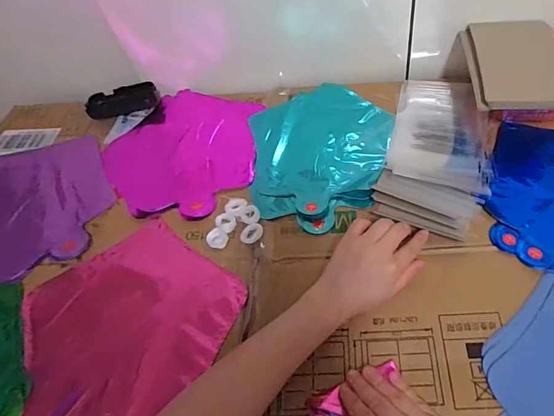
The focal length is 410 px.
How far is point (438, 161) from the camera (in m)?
0.588
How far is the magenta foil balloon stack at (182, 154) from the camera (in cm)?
62.3
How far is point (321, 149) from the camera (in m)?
0.593
